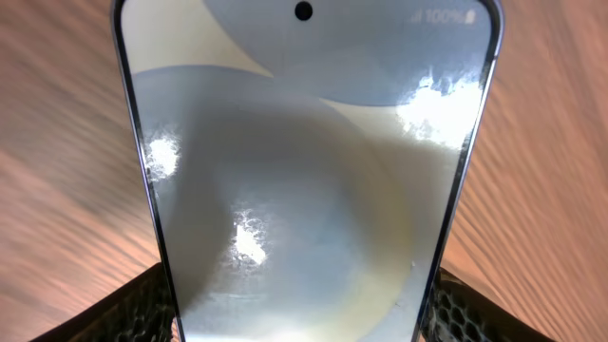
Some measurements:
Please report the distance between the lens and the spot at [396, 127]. It's roughly 6.6cm from the lens.
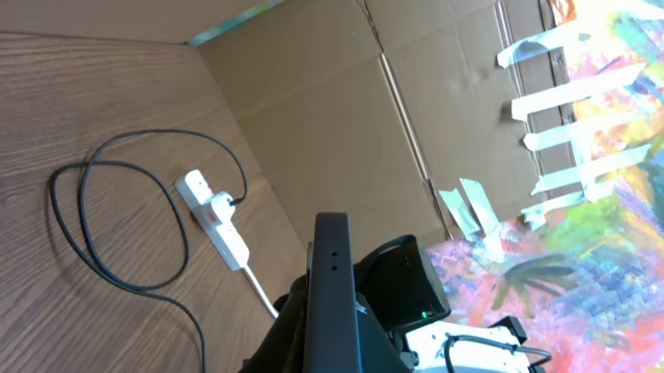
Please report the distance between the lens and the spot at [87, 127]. It's roughly 45.8cm from the lens.
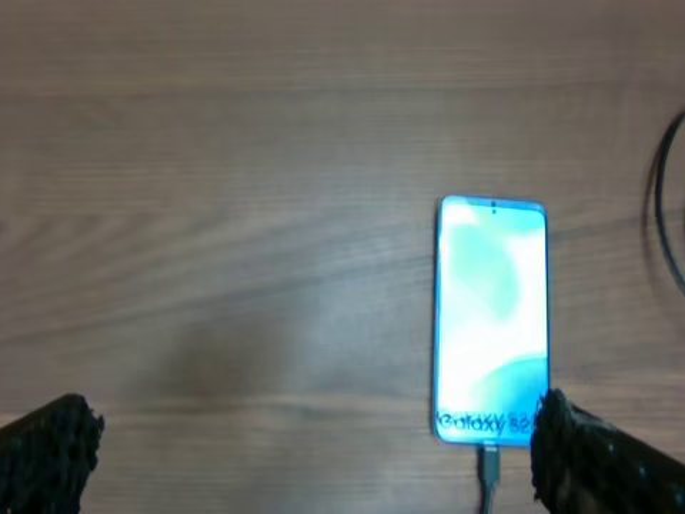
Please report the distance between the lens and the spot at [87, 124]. It's roughly 31.0cm from the lens.
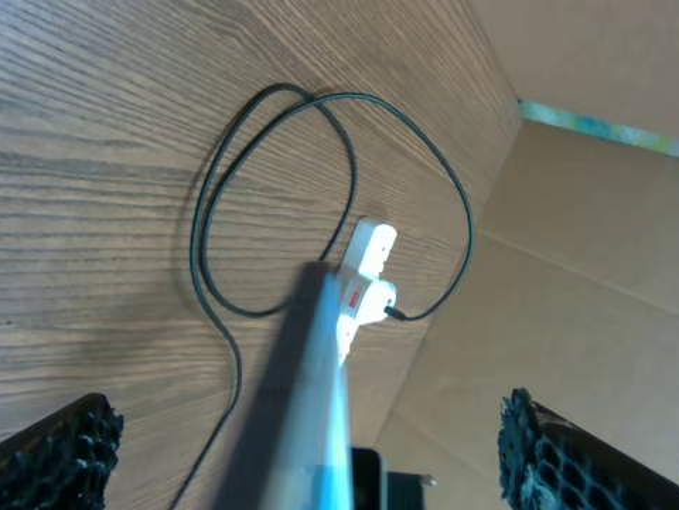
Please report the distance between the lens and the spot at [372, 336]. It's roughly 67.2cm from the lens.
